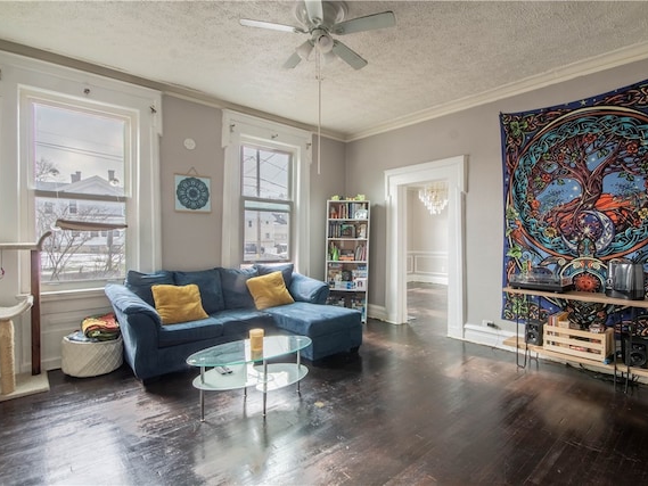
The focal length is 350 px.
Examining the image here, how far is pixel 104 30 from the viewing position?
286 cm

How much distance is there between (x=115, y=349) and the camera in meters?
3.22

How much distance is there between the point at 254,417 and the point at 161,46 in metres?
3.09

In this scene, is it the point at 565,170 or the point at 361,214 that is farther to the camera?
the point at 361,214

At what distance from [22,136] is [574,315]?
5314mm

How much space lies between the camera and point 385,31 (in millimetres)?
2774

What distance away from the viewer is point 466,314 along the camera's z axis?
4.17 meters

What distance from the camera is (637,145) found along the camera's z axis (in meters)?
2.96

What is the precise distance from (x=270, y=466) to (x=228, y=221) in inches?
119

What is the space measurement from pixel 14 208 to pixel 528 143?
16.0 feet

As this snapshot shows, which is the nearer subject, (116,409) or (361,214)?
(116,409)

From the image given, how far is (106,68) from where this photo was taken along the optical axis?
3.54 m

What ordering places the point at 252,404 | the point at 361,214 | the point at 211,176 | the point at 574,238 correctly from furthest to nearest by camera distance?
1. the point at 361,214
2. the point at 211,176
3. the point at 574,238
4. the point at 252,404

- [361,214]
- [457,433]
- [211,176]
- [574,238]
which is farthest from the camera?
[361,214]

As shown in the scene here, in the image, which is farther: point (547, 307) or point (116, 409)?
point (547, 307)

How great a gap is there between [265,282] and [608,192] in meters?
3.51

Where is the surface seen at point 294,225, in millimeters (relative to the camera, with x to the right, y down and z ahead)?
(-425, -248, 5133)

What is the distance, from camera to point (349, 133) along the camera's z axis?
5.60m

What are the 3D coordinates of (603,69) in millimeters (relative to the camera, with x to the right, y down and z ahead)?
(2531, -1570, 3145)

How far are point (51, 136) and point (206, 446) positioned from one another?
10.5ft

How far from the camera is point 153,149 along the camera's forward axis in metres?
3.84

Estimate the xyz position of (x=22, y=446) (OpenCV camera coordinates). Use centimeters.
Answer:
(-175, 118, 209)

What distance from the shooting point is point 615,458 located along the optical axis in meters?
1.94
